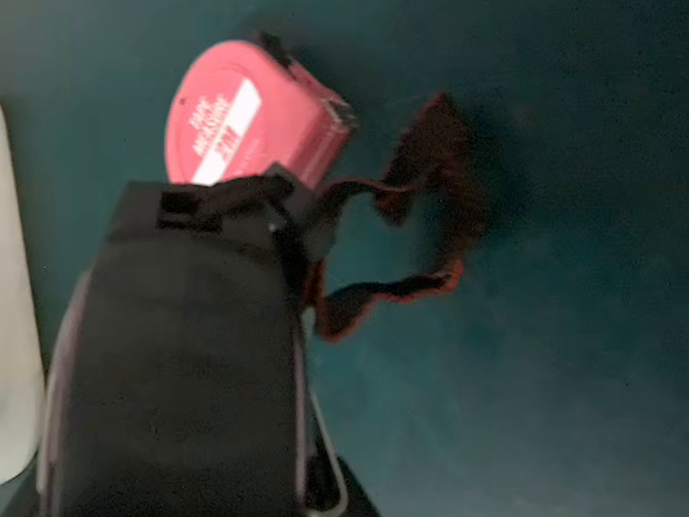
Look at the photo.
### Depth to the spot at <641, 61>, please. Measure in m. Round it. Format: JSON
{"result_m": 0.15}

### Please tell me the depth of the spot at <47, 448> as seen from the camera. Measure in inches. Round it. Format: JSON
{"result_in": 3}

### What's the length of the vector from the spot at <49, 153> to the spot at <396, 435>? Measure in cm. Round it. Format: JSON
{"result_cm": 22}

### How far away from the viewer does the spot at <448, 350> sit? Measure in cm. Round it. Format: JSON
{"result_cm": 17}

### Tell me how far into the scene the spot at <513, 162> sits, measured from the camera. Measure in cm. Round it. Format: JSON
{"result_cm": 16}

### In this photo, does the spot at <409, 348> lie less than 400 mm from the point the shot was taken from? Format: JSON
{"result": true}

